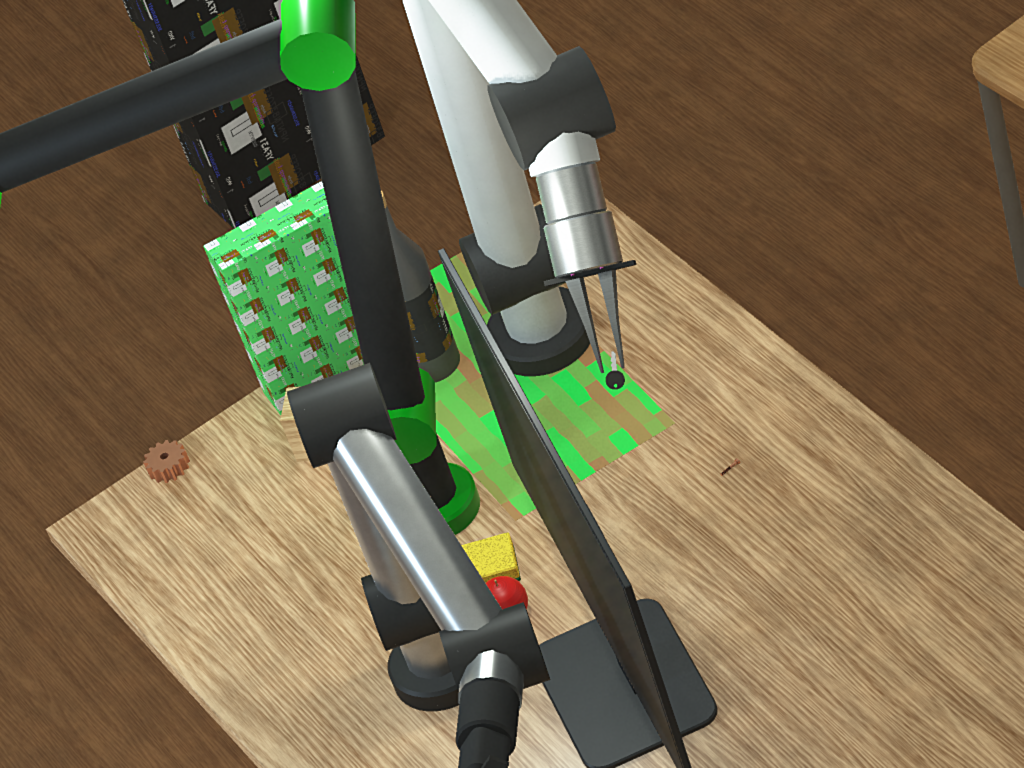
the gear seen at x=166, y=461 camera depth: 488 centimeters
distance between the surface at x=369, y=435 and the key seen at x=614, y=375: 29 centimeters
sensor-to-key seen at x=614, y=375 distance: 429 centimeters
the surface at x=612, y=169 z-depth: 625 centimeters
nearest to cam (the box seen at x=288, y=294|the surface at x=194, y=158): the box seen at x=288, y=294
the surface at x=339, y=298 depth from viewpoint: 485 centimeters
